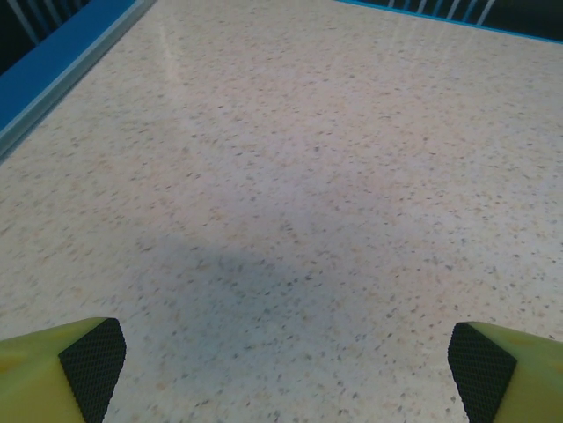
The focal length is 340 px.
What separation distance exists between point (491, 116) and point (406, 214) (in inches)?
5.90

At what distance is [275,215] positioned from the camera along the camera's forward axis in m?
0.240

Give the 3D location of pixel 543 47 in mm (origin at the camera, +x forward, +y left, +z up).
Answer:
(382, -295, 184)

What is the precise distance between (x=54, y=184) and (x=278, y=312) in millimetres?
184

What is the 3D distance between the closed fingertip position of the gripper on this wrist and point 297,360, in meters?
0.108

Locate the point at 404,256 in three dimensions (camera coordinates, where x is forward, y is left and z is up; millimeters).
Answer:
(229, -82, -30)

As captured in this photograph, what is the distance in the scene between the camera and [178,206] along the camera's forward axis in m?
0.240

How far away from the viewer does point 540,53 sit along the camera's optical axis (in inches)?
14.75

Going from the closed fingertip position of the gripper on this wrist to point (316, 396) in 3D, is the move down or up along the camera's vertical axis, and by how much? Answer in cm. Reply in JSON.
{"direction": "down", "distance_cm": 6.3}

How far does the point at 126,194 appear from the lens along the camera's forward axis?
0.243 meters

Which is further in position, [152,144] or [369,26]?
[369,26]

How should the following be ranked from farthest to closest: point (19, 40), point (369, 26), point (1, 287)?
point (369, 26)
point (19, 40)
point (1, 287)

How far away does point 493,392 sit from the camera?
0.243ft

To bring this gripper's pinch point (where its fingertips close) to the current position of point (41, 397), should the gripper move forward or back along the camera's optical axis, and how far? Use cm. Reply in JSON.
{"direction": "back", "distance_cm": 2.9}

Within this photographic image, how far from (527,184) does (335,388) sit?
22.0 cm

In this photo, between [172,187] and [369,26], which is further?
[369,26]

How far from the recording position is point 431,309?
0.687 feet

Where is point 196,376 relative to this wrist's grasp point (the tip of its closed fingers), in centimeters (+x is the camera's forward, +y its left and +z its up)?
(8.9, 4.7, -5.4)

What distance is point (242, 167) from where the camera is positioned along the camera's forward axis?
26.2 cm

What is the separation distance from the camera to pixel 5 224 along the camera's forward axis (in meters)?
0.225

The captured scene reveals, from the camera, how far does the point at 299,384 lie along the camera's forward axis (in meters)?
0.183

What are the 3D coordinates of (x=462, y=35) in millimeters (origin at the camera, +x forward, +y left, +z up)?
(386, -206, 199)

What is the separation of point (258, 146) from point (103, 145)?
0.398 feet

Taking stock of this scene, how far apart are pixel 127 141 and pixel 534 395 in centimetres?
28.2

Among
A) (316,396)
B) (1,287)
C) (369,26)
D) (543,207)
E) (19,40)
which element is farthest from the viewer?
(369,26)

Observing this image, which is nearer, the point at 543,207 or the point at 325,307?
the point at 325,307

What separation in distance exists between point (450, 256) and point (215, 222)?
0.528 feet
